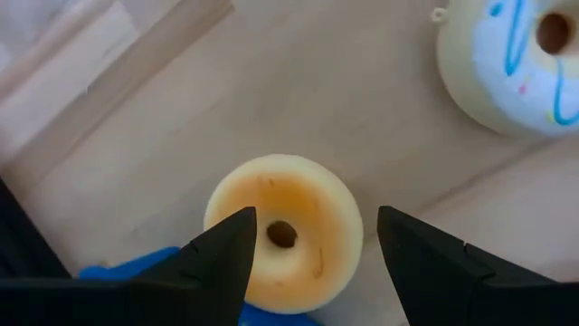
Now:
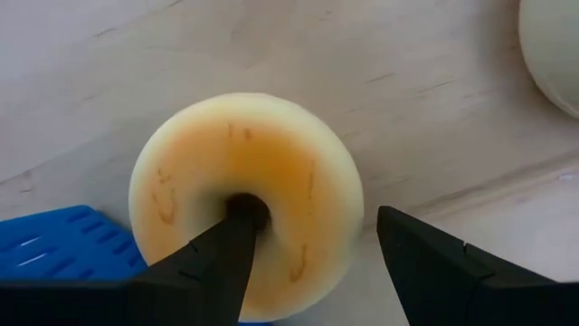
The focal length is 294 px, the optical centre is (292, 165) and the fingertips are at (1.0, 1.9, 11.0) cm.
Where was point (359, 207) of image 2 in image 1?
[358, 222]
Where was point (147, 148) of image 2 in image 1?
[211, 199]
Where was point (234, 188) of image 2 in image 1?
[270, 218]
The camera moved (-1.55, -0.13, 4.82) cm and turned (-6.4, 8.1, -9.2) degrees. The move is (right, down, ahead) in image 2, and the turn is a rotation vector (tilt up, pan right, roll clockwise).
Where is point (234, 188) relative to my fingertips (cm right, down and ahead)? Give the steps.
Same point in image 1: (270, 218)
Lens distortion: small
Corrected for the turn = (270, 218) rotated by (6.4, -8.1, 9.2) degrees = (222, 178)
Disparity in x = 222 - 234 = -12 px
Pixels from centre = 222 - 292 = -70 px
Depth = (focal length * move right - pixels from centre * move ahead) / disparity = (294 * (-1.55) - (-70) * 4.82) / (-12) = (-455.7 - (-337.4)) / (-12) = -118.3 / (-12) = 9.9 cm
Right of the camera = (x - centre x) * depth / focal length = (234 - 292) * 9.9 / 294 = -2.0 cm
Down from the camera = (y - centre y) * depth / focal length = (188 - 165) * 9.9 / 294 = 0.8 cm
Offset = (right, down, depth) - fingertips = (-2.0, 0.8, 9.9) - (1.0, 1.9, 11.0) = (-3.0, -1.1, -1.1) cm
Between the fingers? maybe
